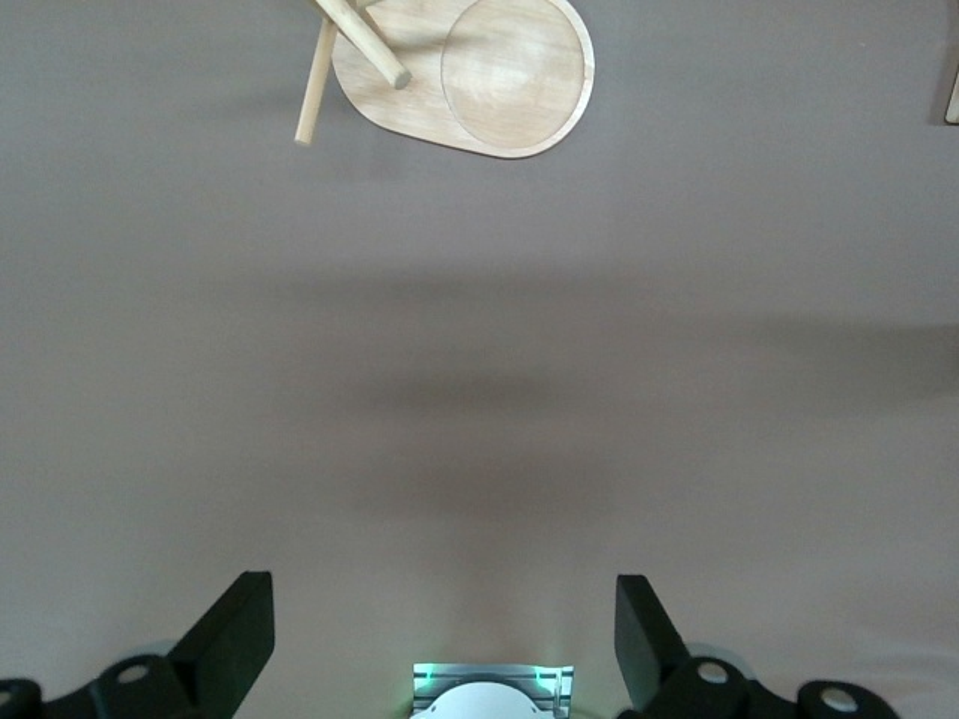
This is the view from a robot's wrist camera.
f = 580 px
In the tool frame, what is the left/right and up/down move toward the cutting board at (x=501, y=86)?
2.4 cm right; 26.7 cm up
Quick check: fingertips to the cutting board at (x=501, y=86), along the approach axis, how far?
34.3 cm
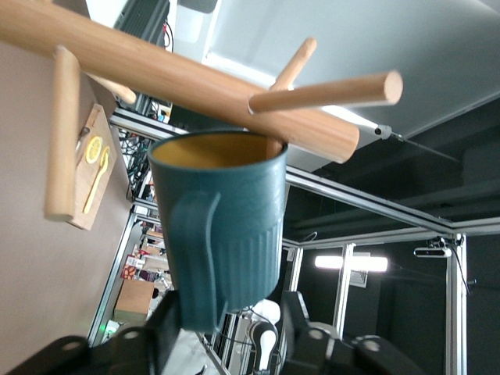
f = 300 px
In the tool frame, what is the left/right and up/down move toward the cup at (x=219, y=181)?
0.2 cm left; 7.0 cm up
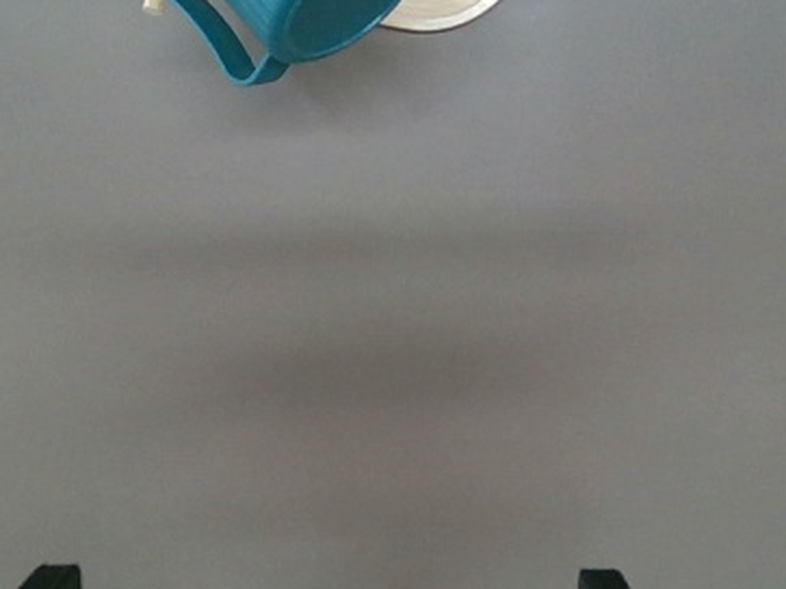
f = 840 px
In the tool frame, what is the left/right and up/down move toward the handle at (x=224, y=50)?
6.0 cm left; 13.7 cm up
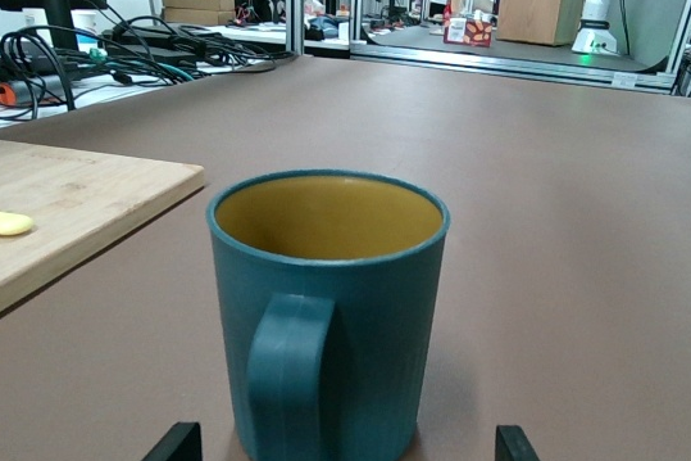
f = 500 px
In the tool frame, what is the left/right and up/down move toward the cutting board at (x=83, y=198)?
20.6 cm left; 7.9 cm up
